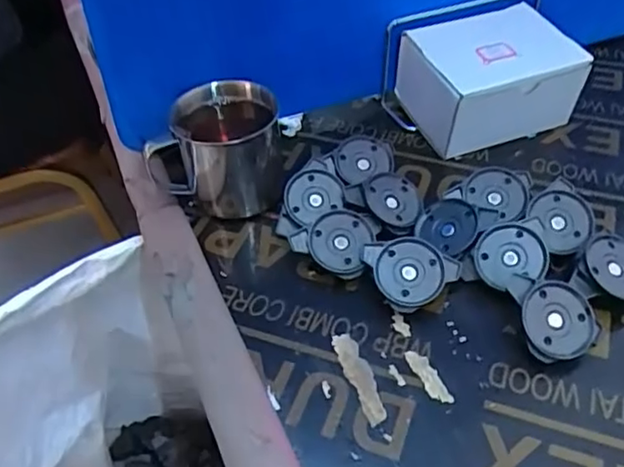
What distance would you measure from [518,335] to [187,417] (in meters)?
0.510

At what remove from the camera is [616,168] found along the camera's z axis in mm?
457

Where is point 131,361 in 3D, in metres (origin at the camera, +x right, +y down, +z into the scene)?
(-0.198, 0.140, 0.669)

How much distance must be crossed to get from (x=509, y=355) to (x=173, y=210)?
244 mm

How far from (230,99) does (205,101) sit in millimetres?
18

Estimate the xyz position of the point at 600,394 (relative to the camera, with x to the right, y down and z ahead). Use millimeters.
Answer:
(156, 87, 330)

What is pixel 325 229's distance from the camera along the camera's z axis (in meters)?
0.393

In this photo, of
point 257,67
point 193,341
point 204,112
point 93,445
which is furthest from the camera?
point 93,445

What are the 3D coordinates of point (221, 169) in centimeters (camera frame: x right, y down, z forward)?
(-6.9, -4.8, 46.4)

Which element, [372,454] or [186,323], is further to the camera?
[186,323]

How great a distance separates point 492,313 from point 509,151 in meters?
0.170

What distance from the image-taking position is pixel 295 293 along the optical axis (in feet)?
1.266

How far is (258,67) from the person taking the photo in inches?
19.97

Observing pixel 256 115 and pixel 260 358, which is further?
pixel 256 115

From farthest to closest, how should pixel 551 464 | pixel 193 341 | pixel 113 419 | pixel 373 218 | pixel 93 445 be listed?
1. pixel 113 419
2. pixel 93 445
3. pixel 373 218
4. pixel 193 341
5. pixel 551 464

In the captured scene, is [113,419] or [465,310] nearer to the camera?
[465,310]

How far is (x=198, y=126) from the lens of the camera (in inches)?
18.23

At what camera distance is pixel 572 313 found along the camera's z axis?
34.6cm

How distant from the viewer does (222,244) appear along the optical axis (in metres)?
0.421

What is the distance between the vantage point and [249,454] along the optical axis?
0.977 feet

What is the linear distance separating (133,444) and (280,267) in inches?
17.11

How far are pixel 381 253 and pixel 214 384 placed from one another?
0.127 metres

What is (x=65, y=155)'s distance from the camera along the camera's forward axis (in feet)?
3.493
